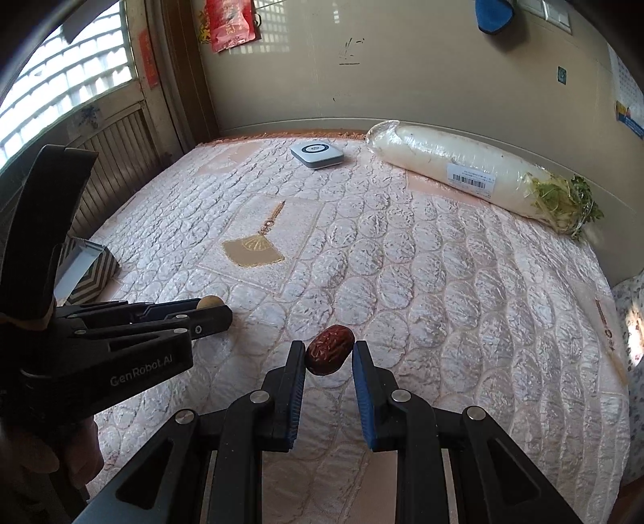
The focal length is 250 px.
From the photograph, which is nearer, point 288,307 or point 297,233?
point 288,307

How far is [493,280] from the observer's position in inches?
6.92

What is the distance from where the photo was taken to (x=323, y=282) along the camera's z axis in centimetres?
19.6

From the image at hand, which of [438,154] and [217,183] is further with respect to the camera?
[217,183]

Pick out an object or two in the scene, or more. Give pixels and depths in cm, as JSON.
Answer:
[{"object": "wrinkled dark red date", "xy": [330, 355], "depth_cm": 11.4}]

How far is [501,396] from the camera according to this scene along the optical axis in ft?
0.392

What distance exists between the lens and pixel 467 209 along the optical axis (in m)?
0.240

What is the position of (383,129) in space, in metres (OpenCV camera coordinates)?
(0.081, -0.213, 0.281)

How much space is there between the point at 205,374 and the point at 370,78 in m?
0.676

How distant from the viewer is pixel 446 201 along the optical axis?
250 millimetres

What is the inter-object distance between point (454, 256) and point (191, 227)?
11.54 inches

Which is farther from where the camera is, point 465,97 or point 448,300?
point 465,97

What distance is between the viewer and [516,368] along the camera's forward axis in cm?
12.8

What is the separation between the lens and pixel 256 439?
0.063m

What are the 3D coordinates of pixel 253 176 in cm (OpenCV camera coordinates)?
(-10.5, -16.5, 33.6)

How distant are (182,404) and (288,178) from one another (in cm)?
29.7

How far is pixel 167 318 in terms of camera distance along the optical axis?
0.400ft

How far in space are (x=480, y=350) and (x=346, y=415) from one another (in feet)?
0.332
